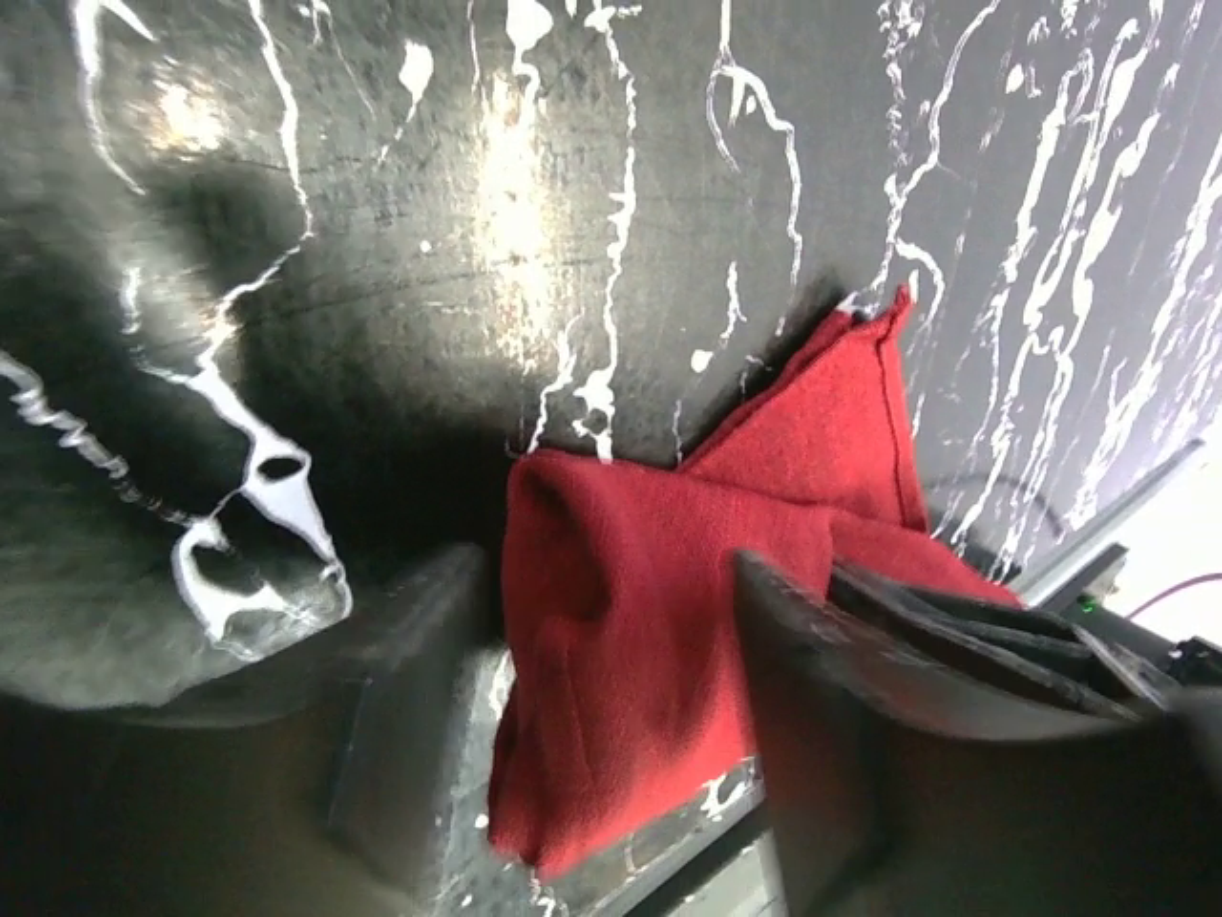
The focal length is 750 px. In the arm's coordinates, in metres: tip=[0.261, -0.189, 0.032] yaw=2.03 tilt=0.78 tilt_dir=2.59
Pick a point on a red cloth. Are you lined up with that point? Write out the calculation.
Red cloth: at (625, 715)
Going straight down, the gripper lands at: (604, 562)
Error right in the picture: about -0.009 m (measured parallel to the ground, though from here the point appears right of the landing spot)
Error up in the picture: about -0.022 m
Picture right, in the arm's axes = (cos(yaw), sin(yaw)) = (cos(2.03), sin(2.03)) = (-0.443, 0.896)
Picture up, in the arm's axes = (-sin(yaw), cos(yaw)) = (-0.896, -0.443)
Move = error right * picture right + error up * picture up = -0.009 * (-0.443, 0.896) + (-0.022) * (-0.896, -0.443) = (0.024, 0.002) m
Goal = tip + move = (0.261, -0.189) + (0.024, 0.002) = (0.285, -0.187) m
Distance to move = sqrt(0.024^2 + 0.002^2) = 0.024 m
Lined up (within 0.02 m)? 0.024 >= 0.02, so no
